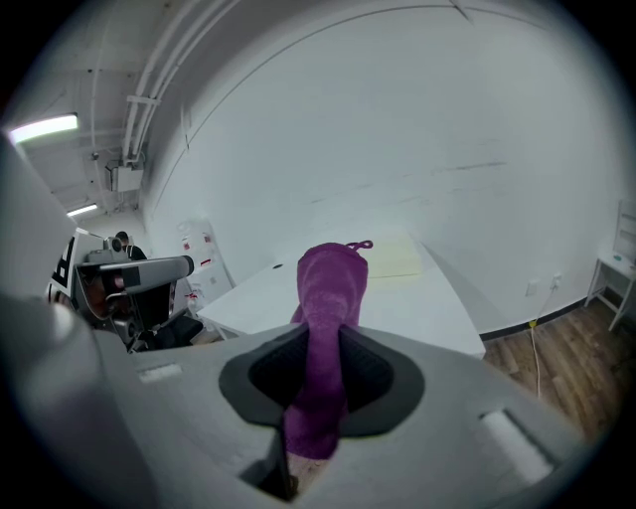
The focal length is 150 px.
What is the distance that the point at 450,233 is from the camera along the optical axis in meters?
0.58

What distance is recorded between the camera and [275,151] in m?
0.79

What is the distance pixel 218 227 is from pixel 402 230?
4.826ft

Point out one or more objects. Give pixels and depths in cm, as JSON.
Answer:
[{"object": "cloth", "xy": [329, 328], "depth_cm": 9.9}]

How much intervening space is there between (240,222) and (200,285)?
29.07 inches

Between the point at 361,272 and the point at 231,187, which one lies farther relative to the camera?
the point at 231,187

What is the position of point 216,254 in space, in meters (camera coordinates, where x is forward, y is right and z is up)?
(1.349, -1.041, -0.029)

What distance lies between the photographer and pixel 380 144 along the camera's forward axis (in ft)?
1.91

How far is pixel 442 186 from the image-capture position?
0.53 metres

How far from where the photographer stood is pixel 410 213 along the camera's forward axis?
0.63 m

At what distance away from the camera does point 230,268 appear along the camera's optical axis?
136.3 cm

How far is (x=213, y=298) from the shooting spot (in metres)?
1.24

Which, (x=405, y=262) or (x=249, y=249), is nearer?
(x=405, y=262)

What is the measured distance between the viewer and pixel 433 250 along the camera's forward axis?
0.63 m

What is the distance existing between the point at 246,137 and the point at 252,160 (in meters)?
0.19

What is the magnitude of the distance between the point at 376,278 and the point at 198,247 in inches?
60.89

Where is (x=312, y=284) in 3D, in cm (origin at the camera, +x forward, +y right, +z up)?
(11.2, -0.5, -2.5)

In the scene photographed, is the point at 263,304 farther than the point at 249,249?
No
